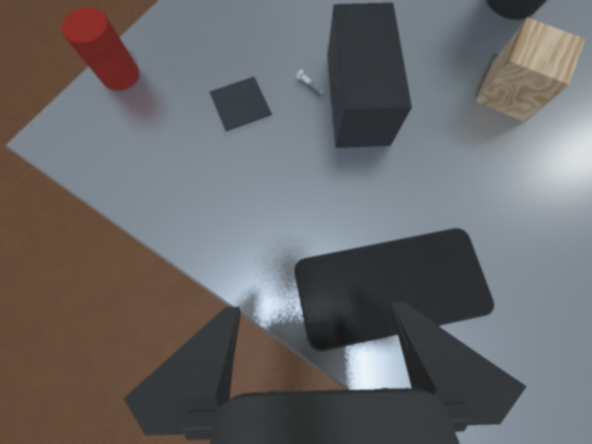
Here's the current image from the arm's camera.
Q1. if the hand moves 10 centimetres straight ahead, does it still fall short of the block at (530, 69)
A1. yes

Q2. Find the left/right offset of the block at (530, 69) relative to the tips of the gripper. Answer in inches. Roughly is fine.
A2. 8 inches right

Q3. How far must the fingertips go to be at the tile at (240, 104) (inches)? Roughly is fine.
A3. approx. 10 inches

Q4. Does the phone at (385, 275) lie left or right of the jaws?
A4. right

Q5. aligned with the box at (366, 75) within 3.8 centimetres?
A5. no

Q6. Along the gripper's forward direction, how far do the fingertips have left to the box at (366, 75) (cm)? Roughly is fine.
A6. approx. 18 centimetres

